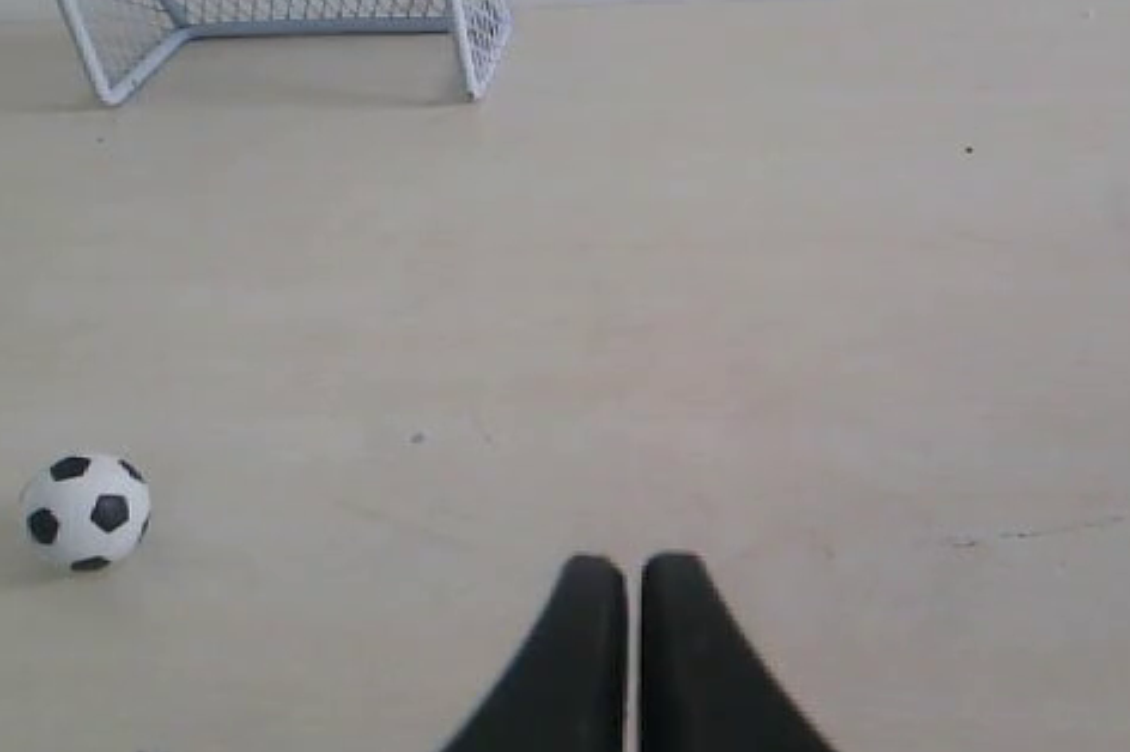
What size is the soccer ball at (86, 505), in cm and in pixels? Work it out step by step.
True size ≈ 3.3 cm
Edge pixels: (86, 453), (86, 571)
Size in pixels = 571 - 453 = 118 px
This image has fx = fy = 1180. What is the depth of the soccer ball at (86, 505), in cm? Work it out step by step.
Depth = focal length * true size / size in pixels = 1180 * 3.3 / 118 = 33.0 cm
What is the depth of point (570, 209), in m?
0.508
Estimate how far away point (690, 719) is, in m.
0.085
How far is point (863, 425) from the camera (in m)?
0.382
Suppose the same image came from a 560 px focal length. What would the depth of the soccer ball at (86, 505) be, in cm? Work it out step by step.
Depth = focal length * true size / size in pixels = 560 * 3.3 / 118 = 15.7 cm
